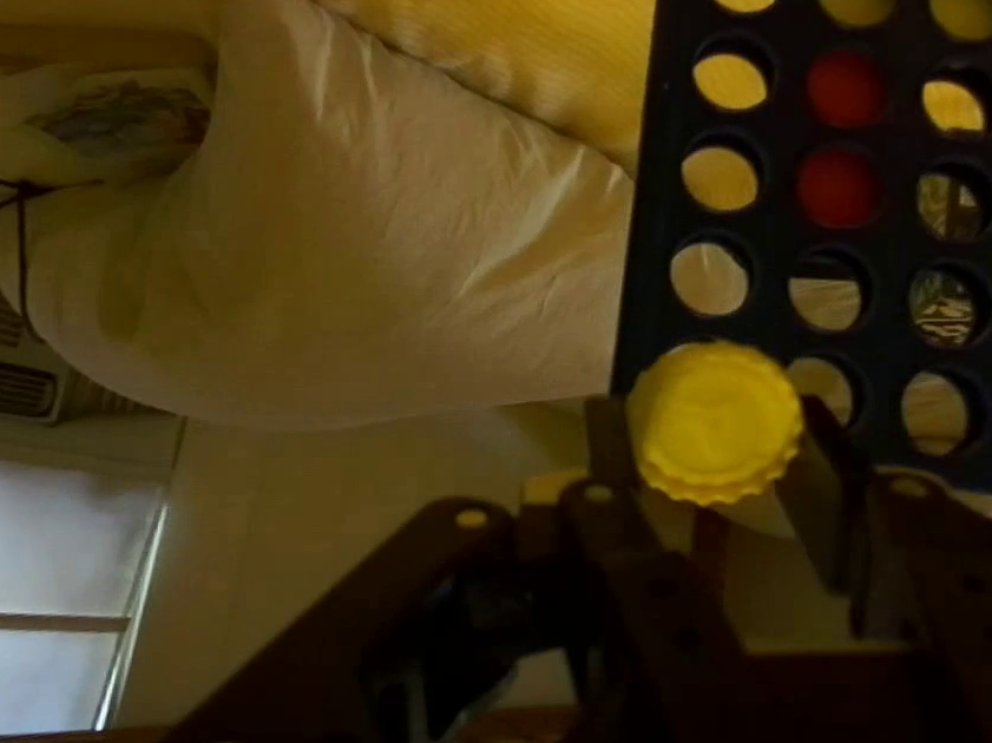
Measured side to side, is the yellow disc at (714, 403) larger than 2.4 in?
no

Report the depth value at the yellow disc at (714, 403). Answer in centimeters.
That's 14.9 cm.

